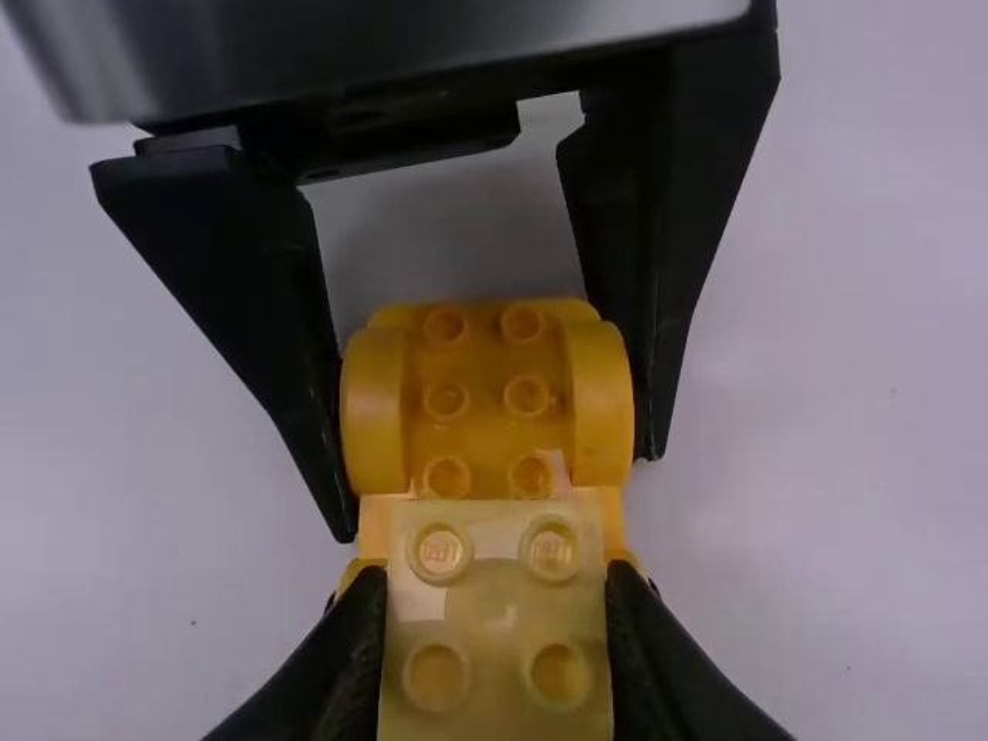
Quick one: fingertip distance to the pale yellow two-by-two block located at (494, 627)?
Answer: Looks like 0.7 cm.
